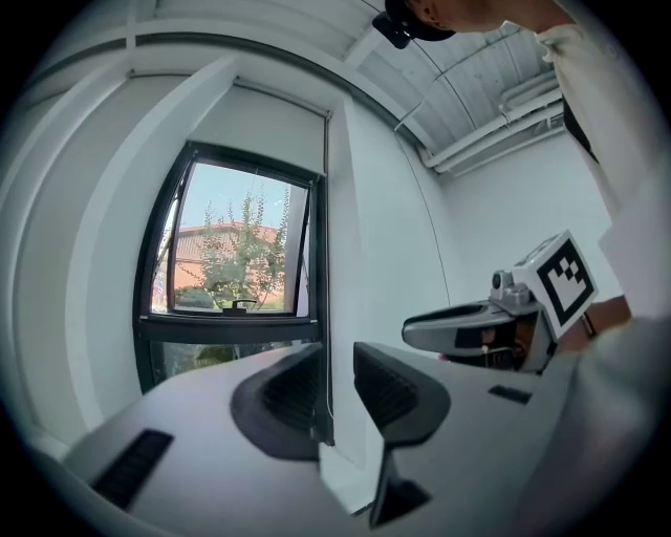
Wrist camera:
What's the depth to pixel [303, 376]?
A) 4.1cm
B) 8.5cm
B
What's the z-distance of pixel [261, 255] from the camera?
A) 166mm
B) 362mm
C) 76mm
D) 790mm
D
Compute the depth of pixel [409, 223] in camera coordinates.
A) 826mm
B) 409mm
A
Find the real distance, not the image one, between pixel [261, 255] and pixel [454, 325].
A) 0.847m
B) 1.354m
A
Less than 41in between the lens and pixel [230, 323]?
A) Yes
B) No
A
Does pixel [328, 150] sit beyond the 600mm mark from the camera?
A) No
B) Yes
B
